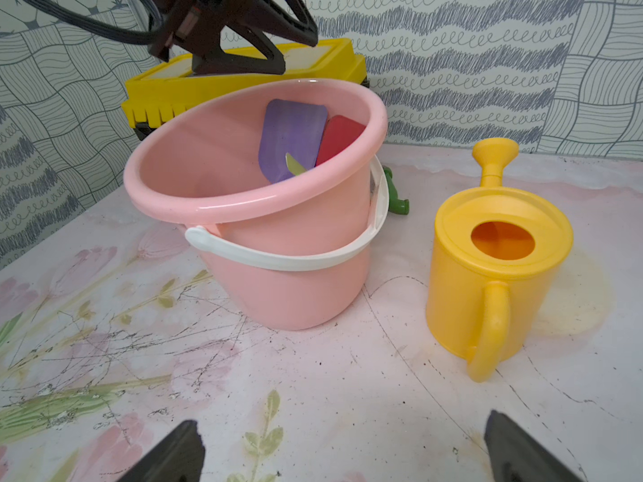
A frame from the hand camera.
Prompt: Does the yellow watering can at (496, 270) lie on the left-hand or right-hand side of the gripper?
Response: right

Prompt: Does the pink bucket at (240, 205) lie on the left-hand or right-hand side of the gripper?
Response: left

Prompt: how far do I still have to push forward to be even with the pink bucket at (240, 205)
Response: around 11.4 cm

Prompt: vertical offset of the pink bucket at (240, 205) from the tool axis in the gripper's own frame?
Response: 3.6 cm up

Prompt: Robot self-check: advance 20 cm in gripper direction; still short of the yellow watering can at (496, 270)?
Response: no

